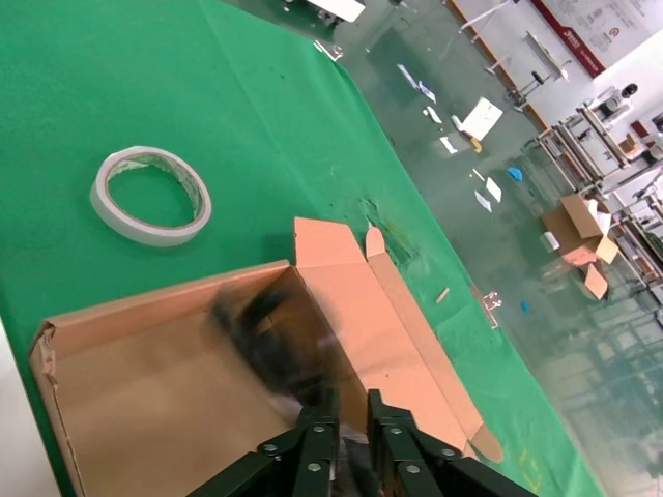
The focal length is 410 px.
- Camera-to-cardboard floor at <144, 393> range?
1. 537 millimetres
2. 255 millimetres
3. 121 millimetres
- 2. 255 millimetres
- Which one is deeper in the image, pixel <627, 74> or pixel <18, 452>?
1. pixel <627, 74>
2. pixel <18, 452>
- 1. pixel <627, 74>
- Depth estimate for pixel <526, 128>, please.
1. 5902 millimetres
2. 4038 millimetres
- 1. 5902 millimetres
- What depth does the camera see pixel <326, 91> at?
1. 327 millimetres
2. 668 millimetres
- 2. 668 millimetres
- What is the distance between the camera and pixel <346, 307>?
1. 1936 millimetres
2. 649 millimetres
3. 376 millimetres
4. 1121 millimetres
- 3. 376 millimetres
- distance camera pixel <36, 437>
1. 897 millimetres
2. 552 millimetres
3. 339 millimetres
4. 209 millimetres
- 4. 209 millimetres
- What's the depth of pixel <514, 175> in this frame?
1. 4354 millimetres
2. 3079 millimetres
- 1. 4354 millimetres
